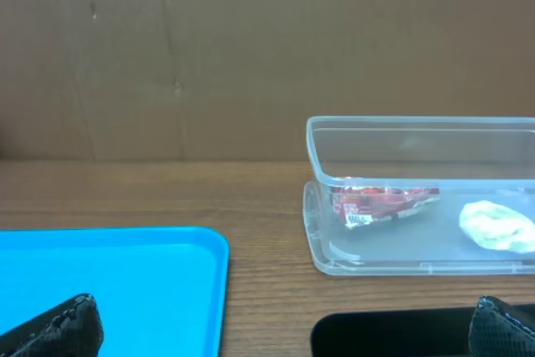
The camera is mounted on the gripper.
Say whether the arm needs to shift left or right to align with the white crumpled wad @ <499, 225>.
right

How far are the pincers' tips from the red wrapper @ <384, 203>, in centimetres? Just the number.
27.1

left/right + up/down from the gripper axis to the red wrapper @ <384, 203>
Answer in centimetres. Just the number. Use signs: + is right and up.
8.9, -9.8

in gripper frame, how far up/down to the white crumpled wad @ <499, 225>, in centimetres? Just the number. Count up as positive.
-12.9

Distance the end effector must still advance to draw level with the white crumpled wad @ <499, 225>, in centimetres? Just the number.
24.7

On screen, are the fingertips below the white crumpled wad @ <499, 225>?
yes

